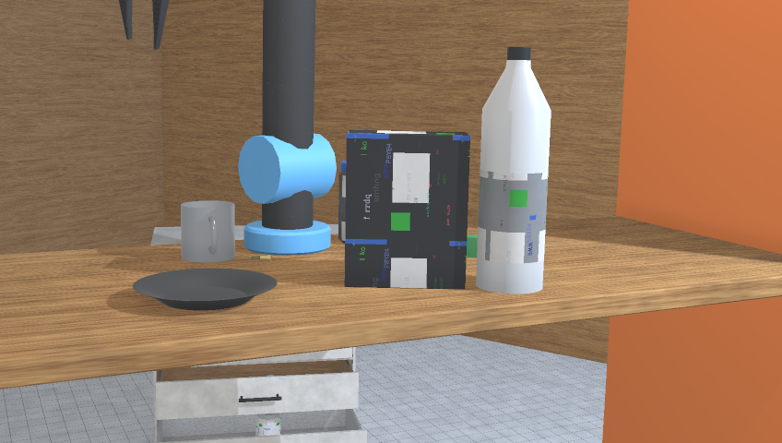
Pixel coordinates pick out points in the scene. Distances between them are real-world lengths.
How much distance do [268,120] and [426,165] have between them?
0.33m

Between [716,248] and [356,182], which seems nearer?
[356,182]

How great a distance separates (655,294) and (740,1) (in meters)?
0.60

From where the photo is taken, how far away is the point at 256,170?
1.40 meters

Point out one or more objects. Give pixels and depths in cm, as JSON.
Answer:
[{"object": "plate", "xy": [205, 287], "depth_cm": 116.3}, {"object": "bottle", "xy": [514, 181], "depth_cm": 115.6}]

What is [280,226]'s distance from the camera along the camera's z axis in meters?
1.41

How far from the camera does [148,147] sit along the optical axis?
492.6cm

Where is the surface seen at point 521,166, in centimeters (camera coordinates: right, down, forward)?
(16.3, -6.9, 115.3)

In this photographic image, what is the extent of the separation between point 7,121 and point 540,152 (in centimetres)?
363.0

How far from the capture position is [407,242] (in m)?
1.19

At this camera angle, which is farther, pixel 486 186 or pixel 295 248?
pixel 295 248

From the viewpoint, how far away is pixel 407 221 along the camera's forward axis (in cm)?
118.3

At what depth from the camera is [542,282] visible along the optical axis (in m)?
1.21

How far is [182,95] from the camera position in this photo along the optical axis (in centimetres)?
489.0

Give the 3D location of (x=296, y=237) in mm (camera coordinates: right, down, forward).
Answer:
(-142, 24, 1386)

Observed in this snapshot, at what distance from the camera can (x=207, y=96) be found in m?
4.79

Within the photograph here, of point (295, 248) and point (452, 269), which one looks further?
point (295, 248)

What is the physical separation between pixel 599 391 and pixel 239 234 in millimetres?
1478
